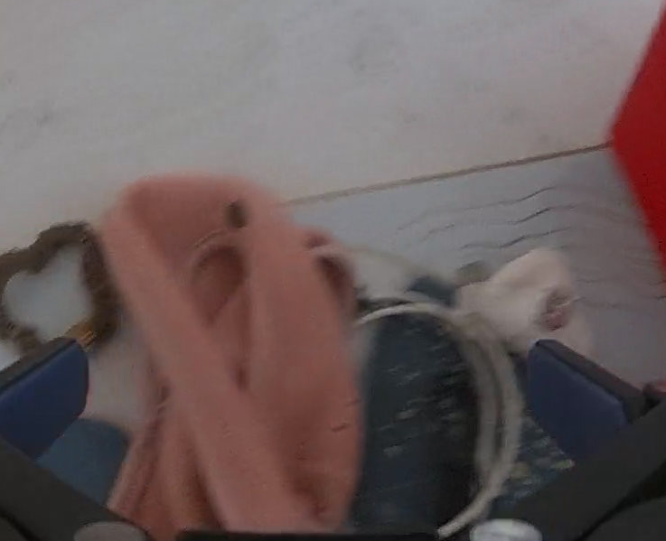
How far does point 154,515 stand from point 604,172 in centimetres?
26.4

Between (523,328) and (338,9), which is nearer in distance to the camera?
(523,328)

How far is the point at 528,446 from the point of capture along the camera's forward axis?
25.4 cm

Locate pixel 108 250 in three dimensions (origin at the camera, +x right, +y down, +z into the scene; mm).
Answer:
(-86, -6, 250)

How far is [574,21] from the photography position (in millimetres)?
389

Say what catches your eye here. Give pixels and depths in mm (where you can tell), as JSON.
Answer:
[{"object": "white marble table", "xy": [162, 41], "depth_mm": 364}, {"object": "brown heart-shaped ring", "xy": [44, 285]}, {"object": "pink scarf", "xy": [234, 340], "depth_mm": 243}]

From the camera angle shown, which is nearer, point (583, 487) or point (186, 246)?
point (583, 487)

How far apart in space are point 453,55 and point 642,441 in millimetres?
322

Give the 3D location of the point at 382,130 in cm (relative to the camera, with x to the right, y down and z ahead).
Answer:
(2.5, -7.0, 33.6)

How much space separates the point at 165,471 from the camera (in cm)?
23.0

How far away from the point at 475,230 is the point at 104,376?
0.577 ft

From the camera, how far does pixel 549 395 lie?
0.125m

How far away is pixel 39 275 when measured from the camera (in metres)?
0.285

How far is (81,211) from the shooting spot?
0.996ft

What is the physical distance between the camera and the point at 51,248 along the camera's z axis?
28.4 cm

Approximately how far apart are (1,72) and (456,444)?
12.47 inches

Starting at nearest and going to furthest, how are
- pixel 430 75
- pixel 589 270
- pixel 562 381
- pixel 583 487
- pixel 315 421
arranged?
pixel 583 487
pixel 562 381
pixel 315 421
pixel 589 270
pixel 430 75

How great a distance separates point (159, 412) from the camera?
248 mm
